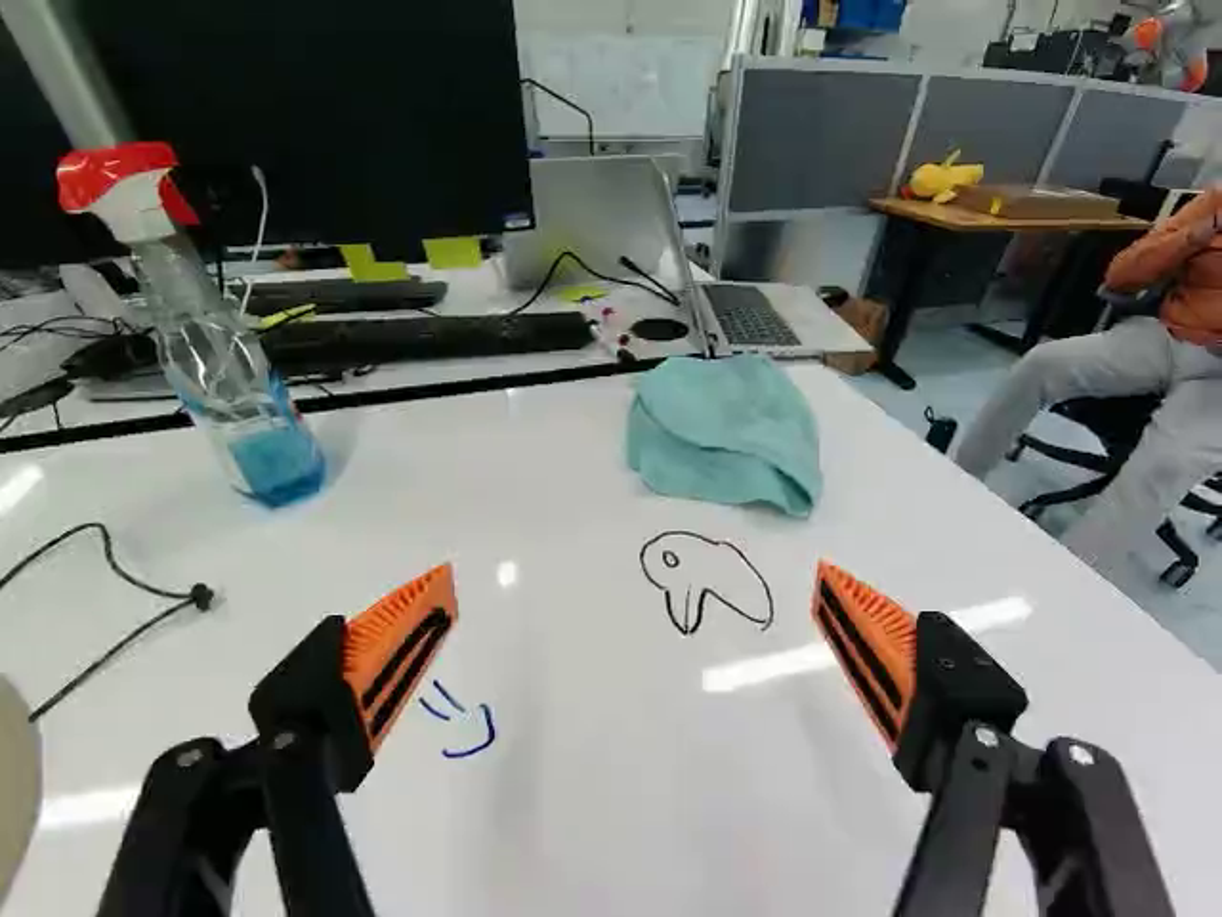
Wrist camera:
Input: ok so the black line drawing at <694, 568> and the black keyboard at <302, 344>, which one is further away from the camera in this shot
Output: The black keyboard.
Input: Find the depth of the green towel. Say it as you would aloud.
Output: Forty-five centimetres.
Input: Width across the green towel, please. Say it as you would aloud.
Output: Nineteen centimetres.
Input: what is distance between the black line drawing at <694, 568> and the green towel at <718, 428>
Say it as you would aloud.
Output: Sixteen centimetres.
